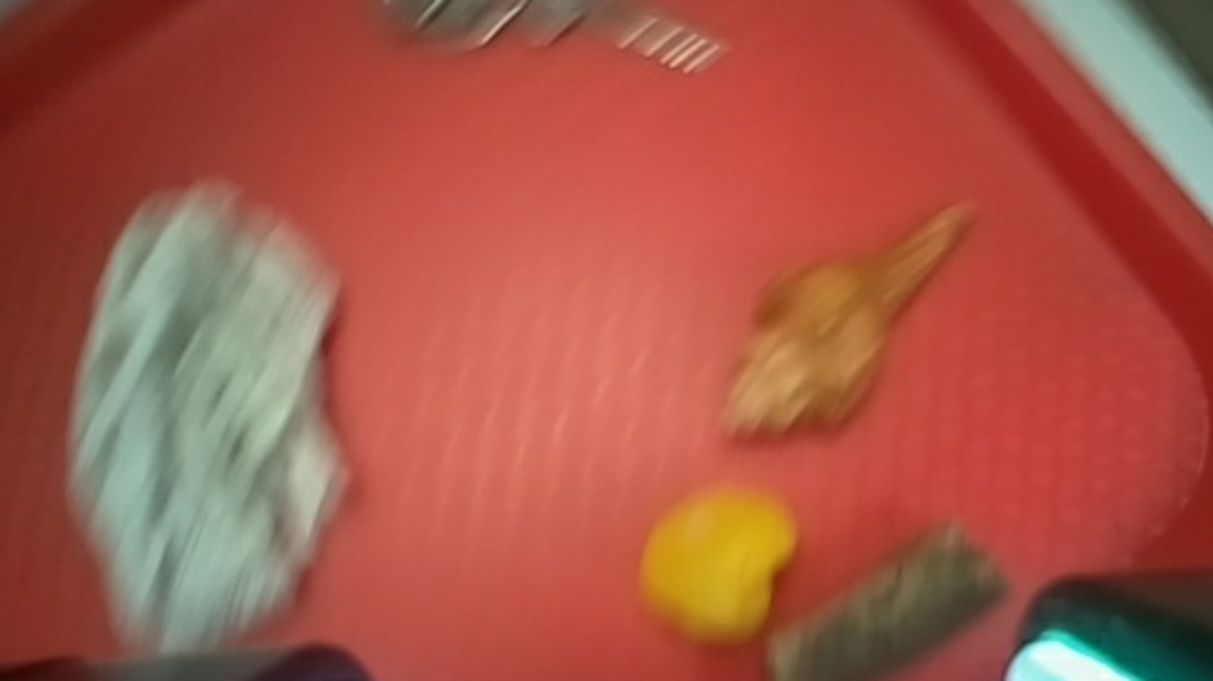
[request] Camera distance of the shell?
1. 180 millimeters
2. 289 millimeters
[reply] 1
[request] Estimate the duck's real width, not how big it looks in the image.
1. 53 millimeters
2. 28 millimeters
[reply] 2
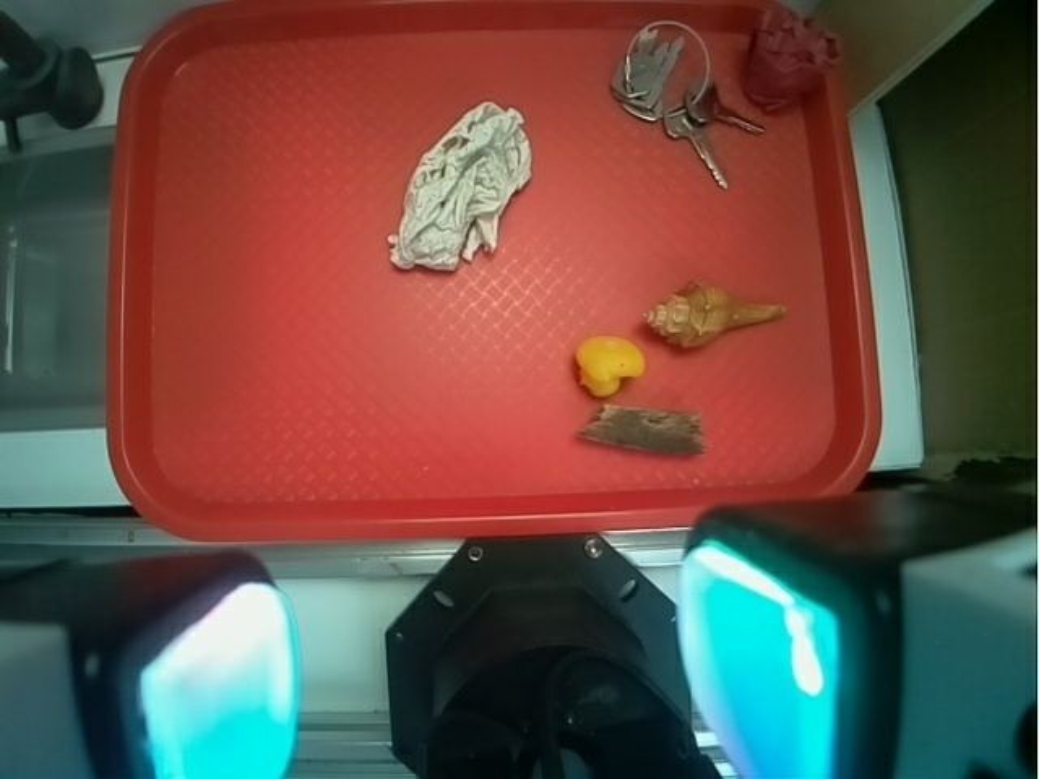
[request] Camera distance of the duck?
1. 264 millimeters
2. 430 millimeters
[reply] 1
[request] Estimate the cloth's real width, not how big it looks in the image.
1. 94 millimeters
2. 48 millimeters
[reply] 2
